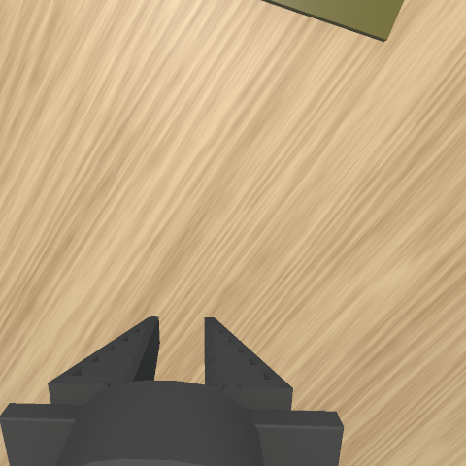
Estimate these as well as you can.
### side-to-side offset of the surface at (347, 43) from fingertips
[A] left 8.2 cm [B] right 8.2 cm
B

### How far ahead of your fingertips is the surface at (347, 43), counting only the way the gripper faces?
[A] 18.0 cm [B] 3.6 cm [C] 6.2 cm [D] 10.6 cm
C

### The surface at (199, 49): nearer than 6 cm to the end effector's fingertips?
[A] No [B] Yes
A

